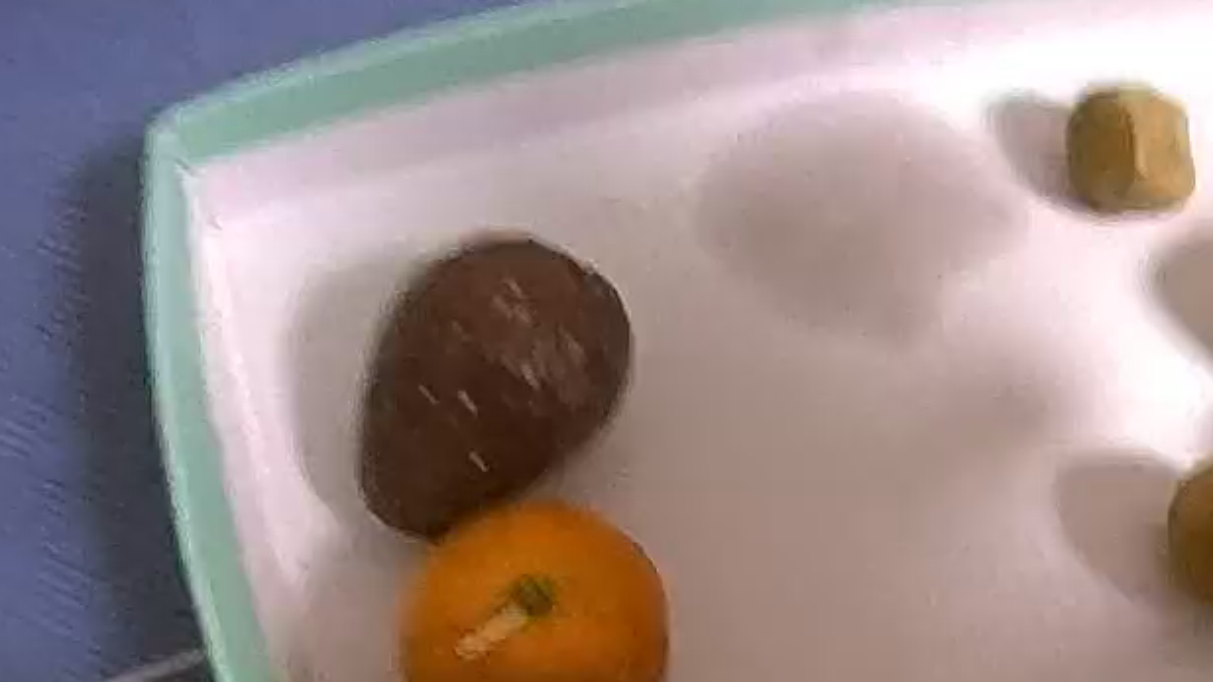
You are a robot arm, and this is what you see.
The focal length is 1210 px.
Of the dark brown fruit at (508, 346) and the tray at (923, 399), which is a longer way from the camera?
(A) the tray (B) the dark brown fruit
(A)
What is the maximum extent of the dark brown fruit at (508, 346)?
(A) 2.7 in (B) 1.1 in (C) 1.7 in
(C)
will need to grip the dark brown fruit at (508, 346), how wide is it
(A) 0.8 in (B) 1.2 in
(B)
